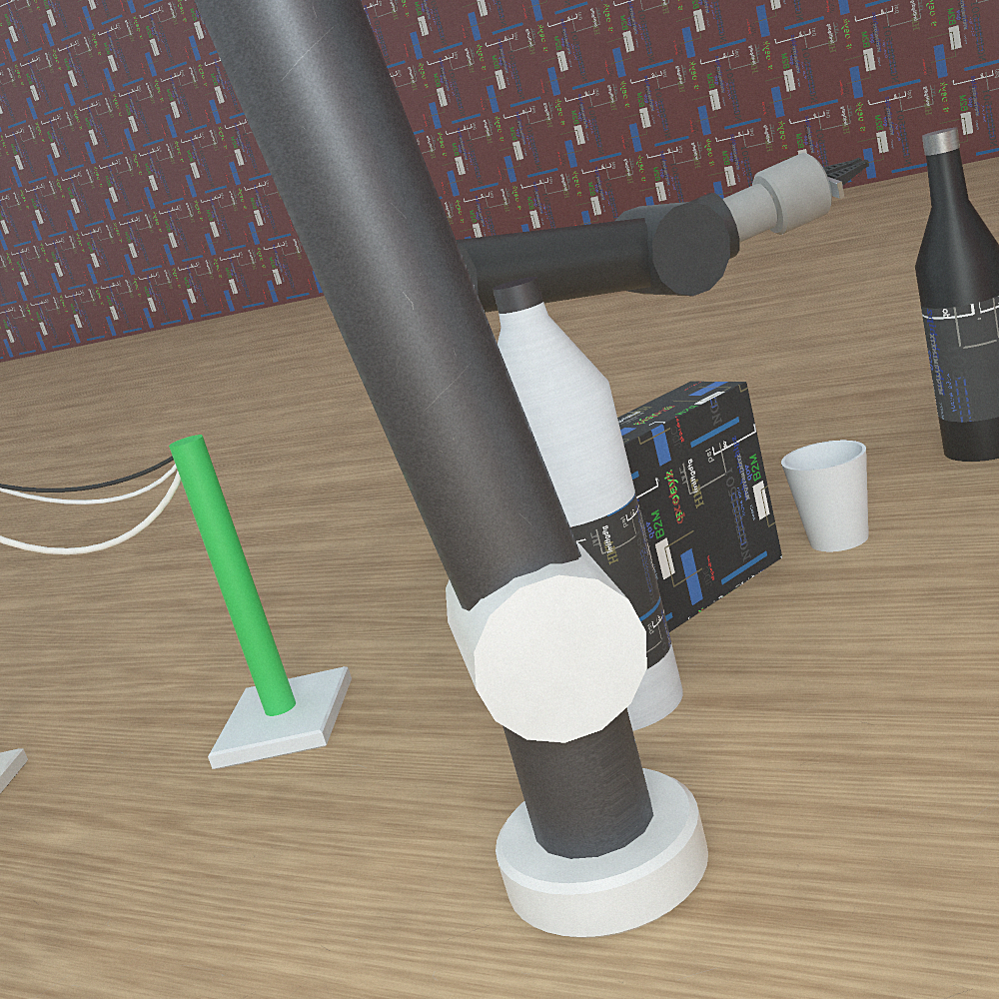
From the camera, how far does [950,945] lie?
0.56 m

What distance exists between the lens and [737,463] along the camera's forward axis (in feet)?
3.23

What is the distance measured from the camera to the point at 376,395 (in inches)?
22.52

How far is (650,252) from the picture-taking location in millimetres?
1236

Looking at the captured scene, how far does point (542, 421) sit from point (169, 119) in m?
3.86

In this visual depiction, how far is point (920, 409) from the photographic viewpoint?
4.305 ft

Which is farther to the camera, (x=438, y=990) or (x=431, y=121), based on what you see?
(x=431, y=121)

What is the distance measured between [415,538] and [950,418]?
57.8 centimetres

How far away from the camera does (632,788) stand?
25.15 inches

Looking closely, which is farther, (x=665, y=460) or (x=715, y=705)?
(x=665, y=460)

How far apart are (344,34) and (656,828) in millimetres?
430

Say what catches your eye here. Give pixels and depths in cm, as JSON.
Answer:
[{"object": "bottle", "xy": [960, 307], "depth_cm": 107.7}]

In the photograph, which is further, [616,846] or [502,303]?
[502,303]

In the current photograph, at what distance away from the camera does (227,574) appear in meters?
0.92

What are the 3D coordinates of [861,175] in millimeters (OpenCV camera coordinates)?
(974, -872, 3211)

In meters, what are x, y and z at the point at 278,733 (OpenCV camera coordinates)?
(-0.172, 0.182, 0.928)

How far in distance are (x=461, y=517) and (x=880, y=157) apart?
2936mm

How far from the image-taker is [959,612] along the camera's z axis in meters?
0.86
